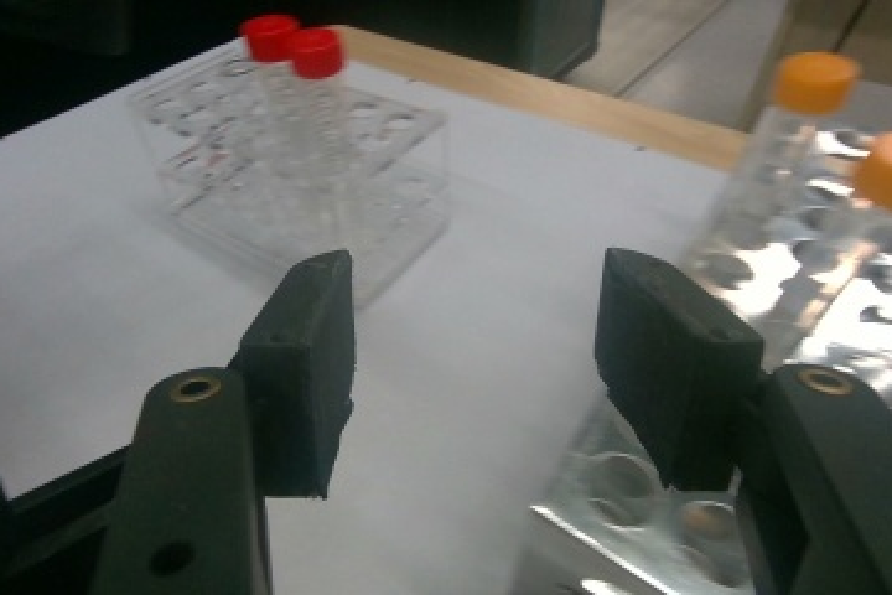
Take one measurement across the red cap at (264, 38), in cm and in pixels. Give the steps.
Real size ≈ 1.7 cm
Edge pixels: (244, 38), (288, 38)
Size in the image = 288 - 244 = 44 px
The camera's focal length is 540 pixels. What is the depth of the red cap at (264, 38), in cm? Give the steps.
Distance = focal length · real size / size in the image = 540 · 1.7 / 44 = 20.9 cm
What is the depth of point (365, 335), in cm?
26.5
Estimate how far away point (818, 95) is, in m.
0.165
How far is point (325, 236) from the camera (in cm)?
26.2
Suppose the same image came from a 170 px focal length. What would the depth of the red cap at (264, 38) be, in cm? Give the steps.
Distance = focal length · real size / size in the image = 170 · 1.7 / 44 = 6.6 cm
